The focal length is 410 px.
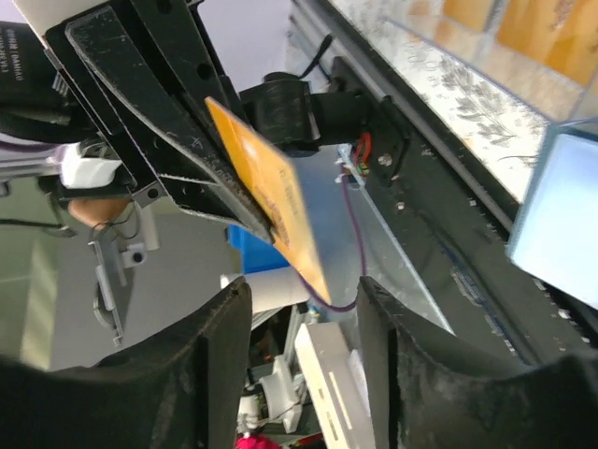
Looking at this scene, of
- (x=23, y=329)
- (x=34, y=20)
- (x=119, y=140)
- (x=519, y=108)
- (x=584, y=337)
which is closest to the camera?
(x=34, y=20)

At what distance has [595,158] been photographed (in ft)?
0.748

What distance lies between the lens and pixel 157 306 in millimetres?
2138

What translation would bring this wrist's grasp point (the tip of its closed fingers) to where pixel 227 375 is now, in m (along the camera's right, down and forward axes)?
(-0.019, 0.016, -0.052)

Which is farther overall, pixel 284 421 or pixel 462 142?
pixel 284 421

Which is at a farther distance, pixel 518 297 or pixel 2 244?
pixel 2 244

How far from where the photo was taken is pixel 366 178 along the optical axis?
1.701 ft

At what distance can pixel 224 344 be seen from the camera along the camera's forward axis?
0.307 feet

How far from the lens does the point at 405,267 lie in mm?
466

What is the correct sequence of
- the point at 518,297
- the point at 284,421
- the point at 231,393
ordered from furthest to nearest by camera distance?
the point at 284,421 > the point at 518,297 > the point at 231,393

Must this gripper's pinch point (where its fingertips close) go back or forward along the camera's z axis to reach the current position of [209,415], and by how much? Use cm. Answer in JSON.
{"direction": "back", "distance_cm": 7.0}

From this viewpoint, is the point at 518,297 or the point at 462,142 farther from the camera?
the point at 462,142

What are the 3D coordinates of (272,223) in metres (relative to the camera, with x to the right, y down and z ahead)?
(-0.011, -0.001, 0.173)

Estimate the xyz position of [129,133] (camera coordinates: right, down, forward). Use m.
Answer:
(-0.085, -0.046, 0.203)

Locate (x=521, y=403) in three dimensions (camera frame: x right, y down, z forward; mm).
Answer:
(21, 17, 38)

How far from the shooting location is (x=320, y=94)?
0.479m

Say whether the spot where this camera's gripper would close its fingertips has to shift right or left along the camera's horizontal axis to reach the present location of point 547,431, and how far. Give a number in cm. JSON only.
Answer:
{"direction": "right", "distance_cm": 2.0}

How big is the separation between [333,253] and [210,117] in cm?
50.9

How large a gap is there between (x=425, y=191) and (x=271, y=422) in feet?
2.812

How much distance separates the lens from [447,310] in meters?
0.400

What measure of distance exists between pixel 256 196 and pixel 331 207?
483 mm

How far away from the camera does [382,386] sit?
3.58 inches

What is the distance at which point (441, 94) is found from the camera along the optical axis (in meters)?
0.369

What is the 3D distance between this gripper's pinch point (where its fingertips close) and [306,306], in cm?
69.8

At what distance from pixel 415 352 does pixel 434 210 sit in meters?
0.346

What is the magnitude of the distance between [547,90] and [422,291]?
0.239m

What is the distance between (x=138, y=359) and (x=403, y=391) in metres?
0.047
